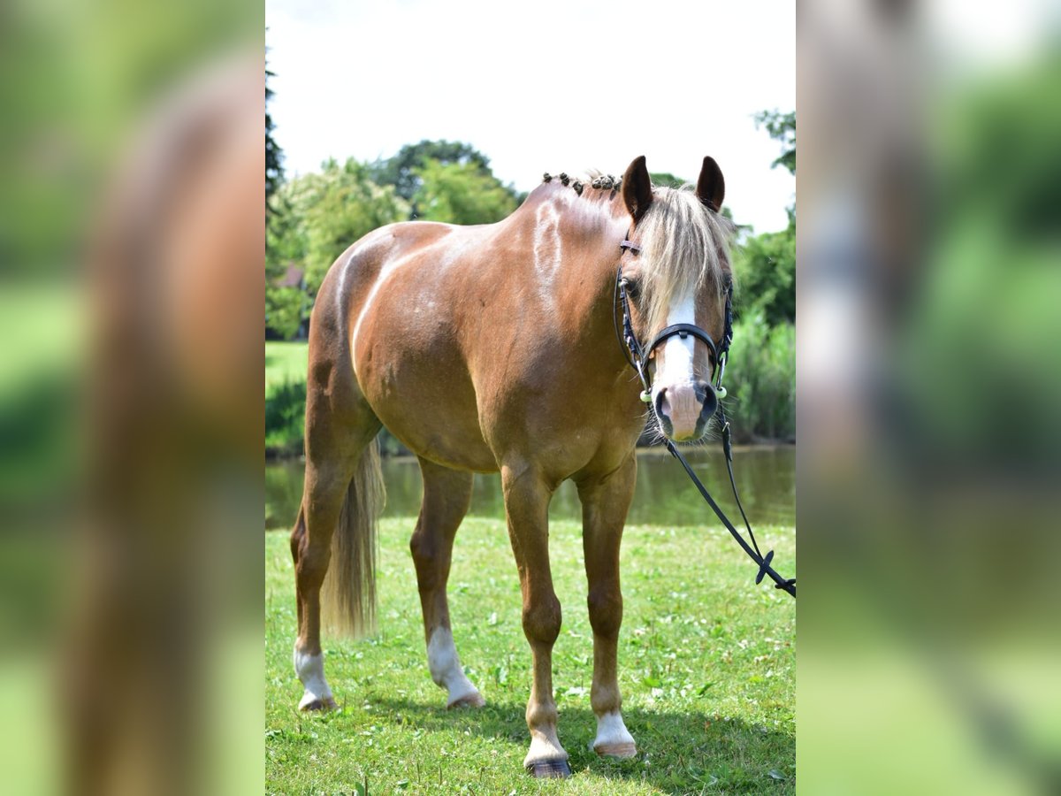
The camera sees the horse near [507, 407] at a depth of 3.61 metres.
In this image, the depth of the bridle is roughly 3.27 metres.
